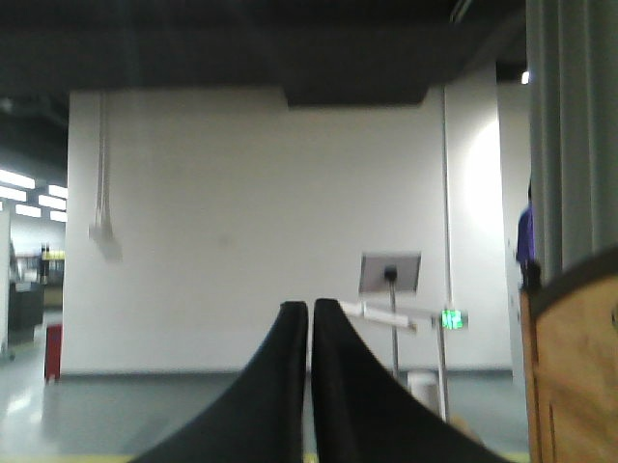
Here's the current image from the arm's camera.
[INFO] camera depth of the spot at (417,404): 0.07 m.
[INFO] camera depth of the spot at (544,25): 1.58 m.
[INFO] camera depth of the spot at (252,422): 0.07 m.
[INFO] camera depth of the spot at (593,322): 1.15 m.
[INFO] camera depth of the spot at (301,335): 0.10 m.
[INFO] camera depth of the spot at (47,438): 3.34 m.
